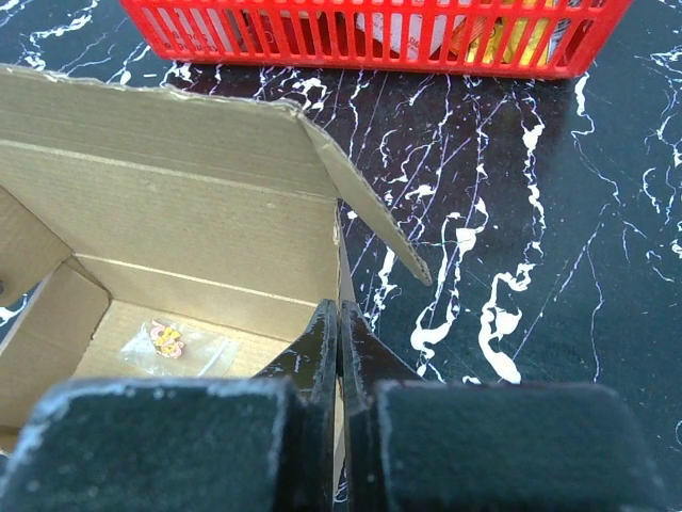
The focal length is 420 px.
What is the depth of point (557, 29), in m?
0.302
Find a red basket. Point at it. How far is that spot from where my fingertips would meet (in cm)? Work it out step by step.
Where the fingertips would meet: at (340, 315), depth ≈ 14.9 cm
Red basket: at (498, 37), depth ≈ 33.3 cm
Ahead = object depth − fingertip depth = 33.3 − 14.9 = 18.4 cm
Right of the fingertips ≈ 12.5 cm
Down from the fingertips ≈ -19.9 cm
Distance = √(ahead² + right² + down²) = √(18.4² + 12.5² + (-19.9)²) = 29.8 cm
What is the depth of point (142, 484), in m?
0.030
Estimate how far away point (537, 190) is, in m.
0.296
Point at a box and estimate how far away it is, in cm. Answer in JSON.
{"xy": [172, 203], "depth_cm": 16.0}
